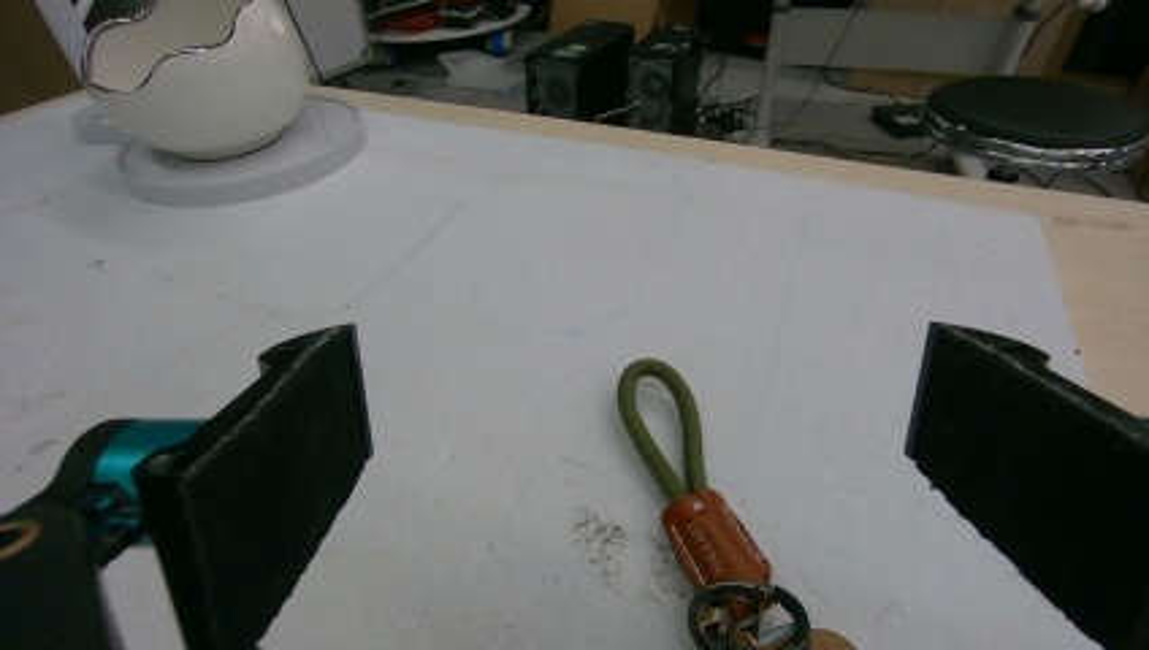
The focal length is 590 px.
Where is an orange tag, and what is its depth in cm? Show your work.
Location: (719, 556)
Edges: (690, 493), (734, 580)
Span in the image = sqrt((734 - 690)**2 + (580 - 493)**2) = 97 px
Real span ~ 3.0 cm
Depth = focal length * real span / span in the image = 590 * 3.0 / 97 = 18.2 cm
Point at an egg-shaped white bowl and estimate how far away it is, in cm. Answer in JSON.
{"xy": [193, 71], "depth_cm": 34.6}
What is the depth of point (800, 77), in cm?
236.3
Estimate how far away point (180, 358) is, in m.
0.272
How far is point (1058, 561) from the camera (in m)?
0.069
